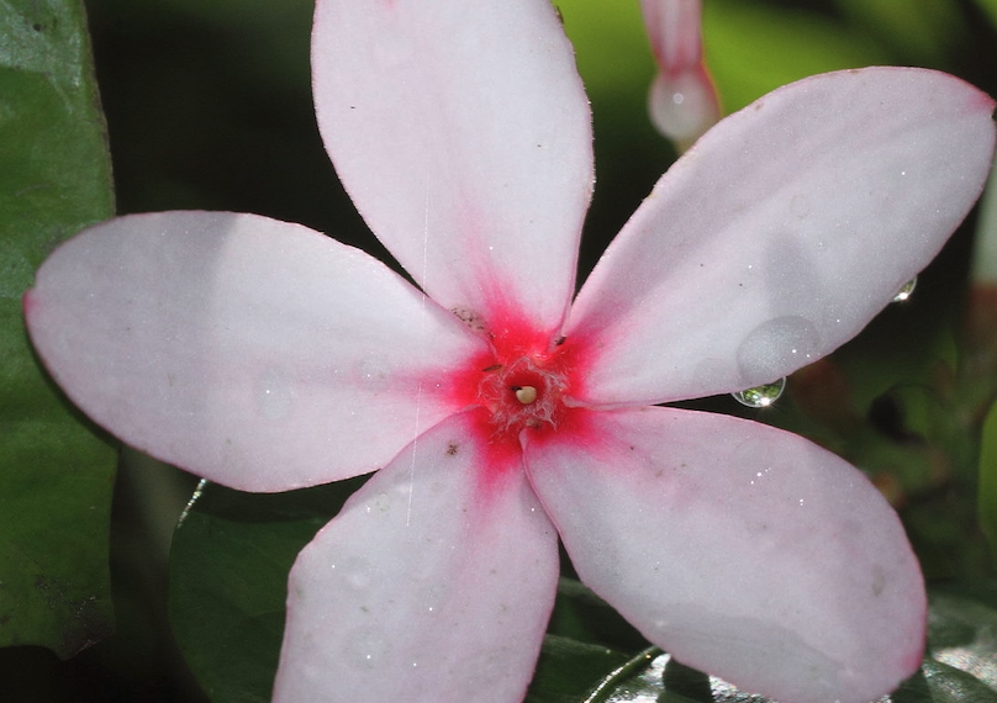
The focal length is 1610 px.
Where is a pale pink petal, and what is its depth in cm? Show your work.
Position in the image: (243, 345)
Edge pixels: (25, 301), (458, 394)
Apparent size = √((458 - 25)² + (394 - 301)²) = 443 px
Physical size ≈ 1.7 cm
Distance from the camera = focal length · physical size / apparent size = 1610 · 1.7 / 443 = 6.2 cm
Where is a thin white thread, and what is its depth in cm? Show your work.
Position in the image: (422, 324)
Edge pixels: (407, 524), (427, 172)
Apparent size = √((427 - 407)² + (524 - 172)²) = 353 px
Physical size ≈ 1.4 cm
Distance from the camera = focal length · physical size / apparent size = 1610 · 1.4 / 353 = 6.4 cm
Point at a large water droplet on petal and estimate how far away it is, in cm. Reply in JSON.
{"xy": [777, 348], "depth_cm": 6.2}
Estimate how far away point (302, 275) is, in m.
0.062
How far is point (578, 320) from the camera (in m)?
0.066
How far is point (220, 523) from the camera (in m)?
0.071
